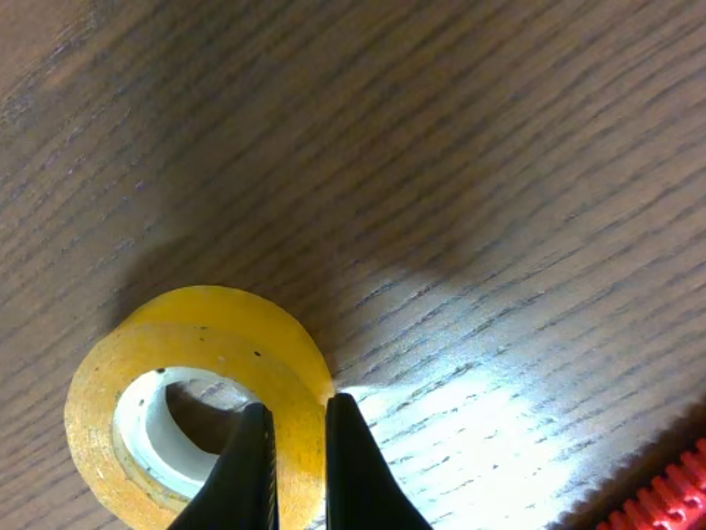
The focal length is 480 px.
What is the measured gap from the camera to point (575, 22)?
8.6cm

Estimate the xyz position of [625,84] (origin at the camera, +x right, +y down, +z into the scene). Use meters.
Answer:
(0.048, -0.032, 0.089)

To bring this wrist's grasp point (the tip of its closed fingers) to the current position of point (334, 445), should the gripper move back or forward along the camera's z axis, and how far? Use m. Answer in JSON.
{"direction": "back", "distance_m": 0.022}

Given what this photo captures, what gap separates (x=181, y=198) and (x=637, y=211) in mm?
89

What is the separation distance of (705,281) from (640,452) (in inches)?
1.57

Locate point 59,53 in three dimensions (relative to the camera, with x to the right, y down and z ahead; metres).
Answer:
(-0.058, -0.042, 0.088)

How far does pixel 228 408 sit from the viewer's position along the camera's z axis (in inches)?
4.34

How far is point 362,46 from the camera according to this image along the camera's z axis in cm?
8.7

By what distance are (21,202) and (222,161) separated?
0.047 m

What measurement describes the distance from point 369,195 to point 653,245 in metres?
0.055

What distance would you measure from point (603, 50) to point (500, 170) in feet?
0.084

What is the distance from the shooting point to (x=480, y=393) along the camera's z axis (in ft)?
0.352

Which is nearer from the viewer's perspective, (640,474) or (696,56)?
(696,56)

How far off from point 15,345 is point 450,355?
10.2 cm

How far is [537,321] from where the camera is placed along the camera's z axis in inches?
4.02

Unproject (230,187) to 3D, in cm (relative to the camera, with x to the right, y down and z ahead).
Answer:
(-2.5, -1.6, 9.5)

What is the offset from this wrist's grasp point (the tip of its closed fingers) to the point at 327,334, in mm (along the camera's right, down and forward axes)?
(4, -19, 10)

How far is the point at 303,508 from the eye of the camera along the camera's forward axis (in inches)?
3.69

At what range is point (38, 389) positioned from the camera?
11.1 cm

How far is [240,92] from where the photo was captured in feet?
0.295

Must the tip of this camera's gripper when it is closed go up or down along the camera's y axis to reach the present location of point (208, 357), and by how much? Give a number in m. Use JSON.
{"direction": "up", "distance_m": 0.017}

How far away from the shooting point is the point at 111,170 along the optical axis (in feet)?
0.311

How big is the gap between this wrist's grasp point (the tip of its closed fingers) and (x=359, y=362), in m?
0.021

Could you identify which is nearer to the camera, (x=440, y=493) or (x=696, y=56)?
(x=696, y=56)
